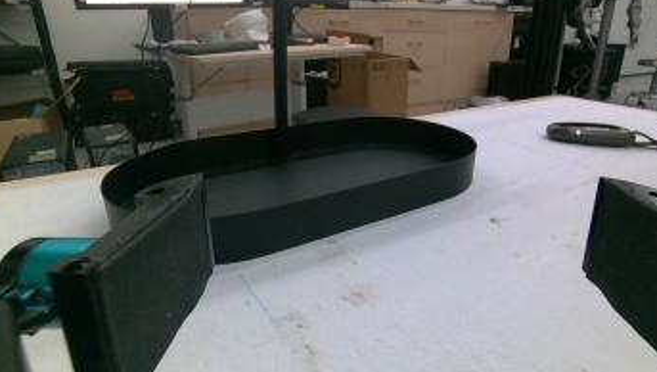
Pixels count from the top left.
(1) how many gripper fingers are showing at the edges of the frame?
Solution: Two gripper fingers are showing.
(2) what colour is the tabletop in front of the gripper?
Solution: The tabletop is white.
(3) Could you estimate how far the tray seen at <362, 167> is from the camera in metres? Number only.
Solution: 0.39
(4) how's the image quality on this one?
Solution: A bit soft and grainy.
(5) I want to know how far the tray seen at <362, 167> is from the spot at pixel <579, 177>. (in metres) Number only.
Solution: 0.19
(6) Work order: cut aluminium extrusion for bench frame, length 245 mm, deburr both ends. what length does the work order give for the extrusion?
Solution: The work order gives a length of 245 mm.
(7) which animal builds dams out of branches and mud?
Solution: Beavers build dams out of branches and mud.
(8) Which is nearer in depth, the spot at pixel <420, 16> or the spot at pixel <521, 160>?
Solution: spot at pixel <521, 160>
